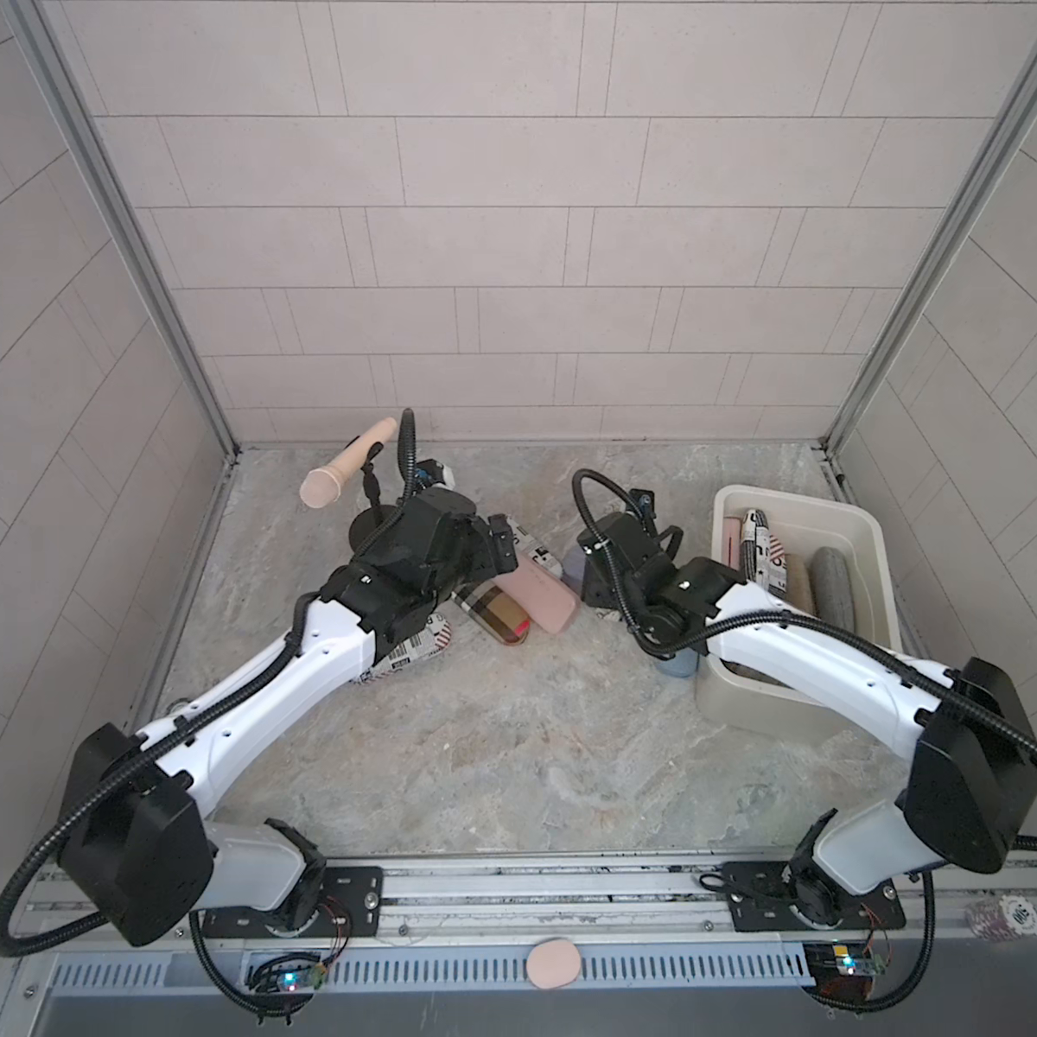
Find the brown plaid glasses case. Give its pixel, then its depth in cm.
(485, 600), 96.4 cm
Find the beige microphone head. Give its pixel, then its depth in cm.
(321, 486), 82.4 cm
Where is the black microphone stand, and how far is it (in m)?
(372, 486), 0.986 m
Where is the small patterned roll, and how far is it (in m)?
(1008, 918), 0.674 m
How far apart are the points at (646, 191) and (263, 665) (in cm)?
79.2
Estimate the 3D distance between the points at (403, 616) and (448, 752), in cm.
38.2
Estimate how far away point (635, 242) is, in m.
0.956
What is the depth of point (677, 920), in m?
0.731
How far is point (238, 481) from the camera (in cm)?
116.6
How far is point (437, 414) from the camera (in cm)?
121.1
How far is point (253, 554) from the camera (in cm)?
105.7
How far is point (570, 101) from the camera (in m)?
0.814
